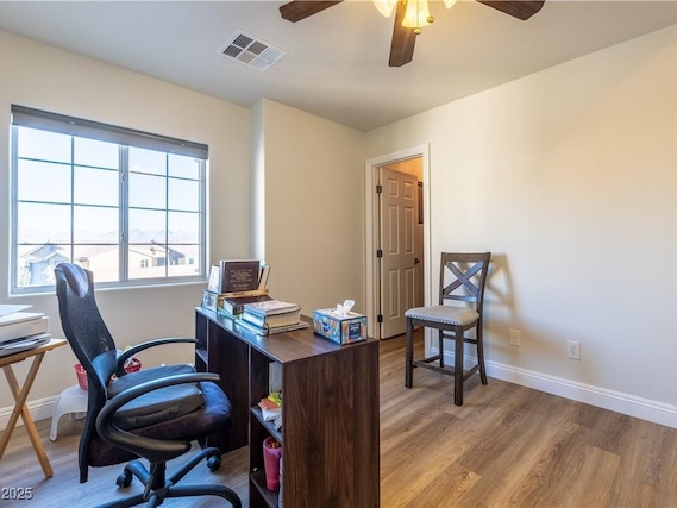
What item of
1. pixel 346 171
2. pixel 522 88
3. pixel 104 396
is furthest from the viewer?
pixel 346 171

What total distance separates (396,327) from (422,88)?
2.55 metres

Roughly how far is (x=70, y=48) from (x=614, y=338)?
4.07 metres

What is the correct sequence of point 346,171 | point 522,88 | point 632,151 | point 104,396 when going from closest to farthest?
point 104,396, point 632,151, point 522,88, point 346,171

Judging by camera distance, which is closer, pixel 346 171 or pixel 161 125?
pixel 161 125

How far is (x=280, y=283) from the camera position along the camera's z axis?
2.97 metres

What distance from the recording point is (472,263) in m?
2.77

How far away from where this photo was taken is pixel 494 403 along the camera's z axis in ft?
7.21

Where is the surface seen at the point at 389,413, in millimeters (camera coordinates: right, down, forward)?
(342, 1055, 2121)

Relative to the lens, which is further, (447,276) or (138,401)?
(447,276)

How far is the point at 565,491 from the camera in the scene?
1.40 m

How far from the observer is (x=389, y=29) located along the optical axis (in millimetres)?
1915

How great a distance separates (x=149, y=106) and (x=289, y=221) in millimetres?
1402

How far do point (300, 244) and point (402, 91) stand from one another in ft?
5.33

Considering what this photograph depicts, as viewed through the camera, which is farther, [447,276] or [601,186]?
[447,276]

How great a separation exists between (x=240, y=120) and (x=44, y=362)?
2341 mm

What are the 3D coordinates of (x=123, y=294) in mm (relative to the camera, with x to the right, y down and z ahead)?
(-1562, 295, 2381)

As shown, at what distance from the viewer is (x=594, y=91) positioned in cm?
214

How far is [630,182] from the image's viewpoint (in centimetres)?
201

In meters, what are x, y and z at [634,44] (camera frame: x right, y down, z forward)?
(1.87, -1.32, 1.98)

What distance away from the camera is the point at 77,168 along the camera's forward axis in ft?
7.56

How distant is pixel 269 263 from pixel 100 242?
1232 mm

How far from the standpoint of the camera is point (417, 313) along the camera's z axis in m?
2.48
